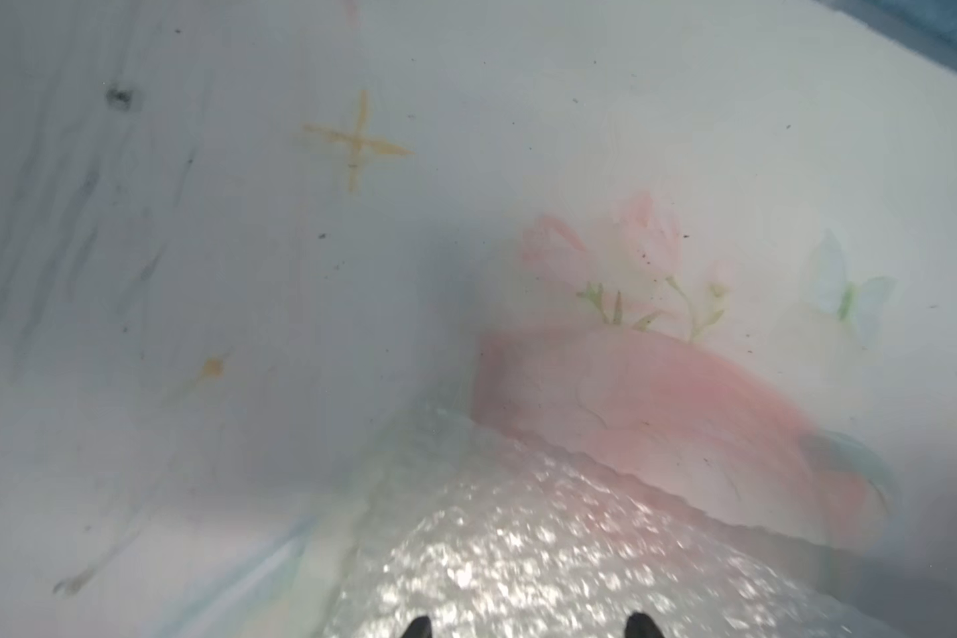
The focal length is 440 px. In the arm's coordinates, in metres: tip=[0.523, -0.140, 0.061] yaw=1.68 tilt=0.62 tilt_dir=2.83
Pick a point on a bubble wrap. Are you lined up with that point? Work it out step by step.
Bubble wrap: at (514, 542)
Spot straight below the gripper: (494, 540)
Gap right in the image: about 0.006 m
Gap up in the image: about -0.002 m
Image right, in the arm's axes = (cos(yaw), sin(yaw)) = (cos(1.68), sin(1.68)) = (-0.109, 0.994)
Image up, in the arm's axes = (-sin(yaw), cos(yaw)) = (-0.994, -0.109)
Move = gap right * image right + gap up * image up = 0.006 * (-0.109, 0.994) + (-0.002) * (-0.994, -0.109) = (0.001, 0.006) m
New position = tip + move = (0.523, -0.140) + (0.001, 0.006) = (0.524, -0.134) m
Length of the move = sqrt(0.001^2 + 0.006^2) = 0.006 m
Lined up (within 0.02 m)? 0.006 < 0.02, so yes
